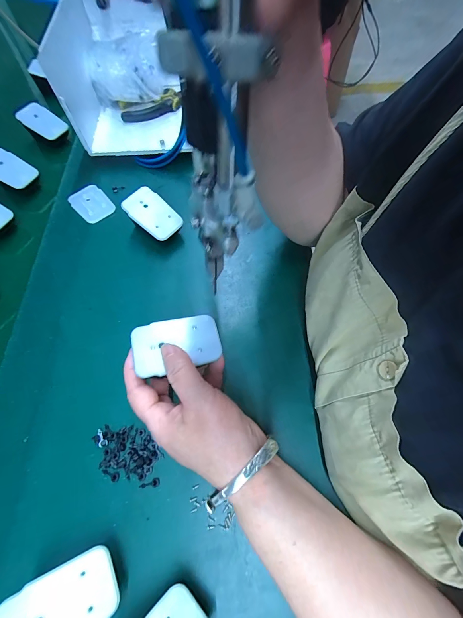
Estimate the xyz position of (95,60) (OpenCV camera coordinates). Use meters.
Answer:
(-0.202, -0.369, 0.420)

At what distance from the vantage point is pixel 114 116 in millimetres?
452

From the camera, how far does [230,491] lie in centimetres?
17.8

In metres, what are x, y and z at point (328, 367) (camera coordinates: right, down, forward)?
(0.084, 0.050, 0.245)

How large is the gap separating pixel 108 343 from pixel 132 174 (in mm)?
264

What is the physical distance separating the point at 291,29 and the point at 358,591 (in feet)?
0.978

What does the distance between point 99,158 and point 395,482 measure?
513 millimetres

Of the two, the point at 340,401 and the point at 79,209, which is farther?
the point at 79,209

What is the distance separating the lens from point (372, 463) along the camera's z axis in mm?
187

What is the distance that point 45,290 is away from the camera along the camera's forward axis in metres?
0.344

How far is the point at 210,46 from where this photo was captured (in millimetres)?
97

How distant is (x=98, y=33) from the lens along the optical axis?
43.5 centimetres

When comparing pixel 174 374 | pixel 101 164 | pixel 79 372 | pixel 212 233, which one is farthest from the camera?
pixel 101 164

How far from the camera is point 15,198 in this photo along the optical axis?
428 mm

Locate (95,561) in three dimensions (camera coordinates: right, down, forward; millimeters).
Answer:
(-100, 186, 208)

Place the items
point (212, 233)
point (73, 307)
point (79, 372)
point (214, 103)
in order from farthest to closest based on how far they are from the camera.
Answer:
point (73, 307) > point (79, 372) > point (212, 233) > point (214, 103)

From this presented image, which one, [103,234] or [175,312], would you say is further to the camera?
[103,234]

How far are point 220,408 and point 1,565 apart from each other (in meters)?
0.230

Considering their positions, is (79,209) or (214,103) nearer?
(214,103)

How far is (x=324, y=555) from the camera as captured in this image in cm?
16.6

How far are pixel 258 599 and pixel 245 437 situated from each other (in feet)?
0.443

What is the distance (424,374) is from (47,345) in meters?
0.350

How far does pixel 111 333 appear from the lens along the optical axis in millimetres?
321
